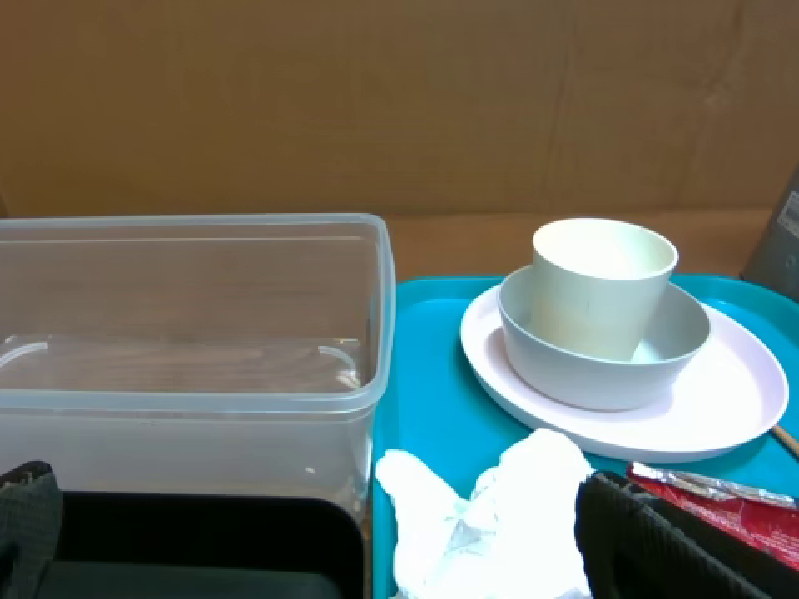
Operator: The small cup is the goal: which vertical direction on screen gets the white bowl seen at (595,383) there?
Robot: up
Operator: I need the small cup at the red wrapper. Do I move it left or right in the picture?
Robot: right
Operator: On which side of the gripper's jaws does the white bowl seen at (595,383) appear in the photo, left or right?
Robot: right
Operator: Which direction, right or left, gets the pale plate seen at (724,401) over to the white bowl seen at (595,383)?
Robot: left
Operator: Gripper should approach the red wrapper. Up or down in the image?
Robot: down
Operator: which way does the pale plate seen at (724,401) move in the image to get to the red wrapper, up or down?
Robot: down
